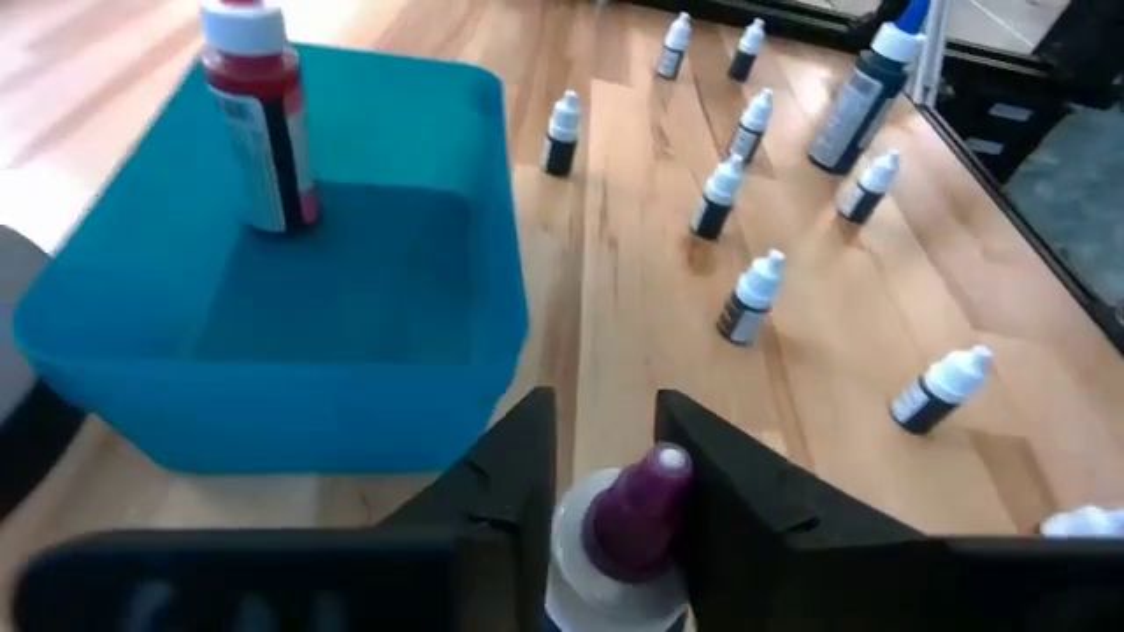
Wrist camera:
Width-wise, the purple cap @ (634, 517) comes in at 14 mm.
The distance from the camera to the teal rectangular box @ (306, 351) is 223 mm.
